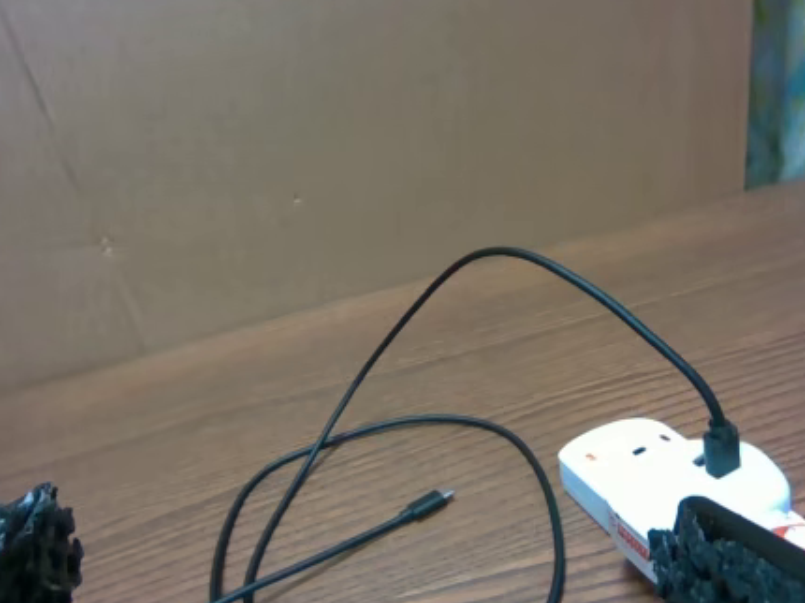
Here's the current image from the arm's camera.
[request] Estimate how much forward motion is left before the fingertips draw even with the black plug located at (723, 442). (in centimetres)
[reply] 13.9 centimetres
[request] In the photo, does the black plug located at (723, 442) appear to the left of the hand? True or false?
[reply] false
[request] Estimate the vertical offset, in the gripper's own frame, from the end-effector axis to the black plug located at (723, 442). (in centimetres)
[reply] down by 8.8 centimetres
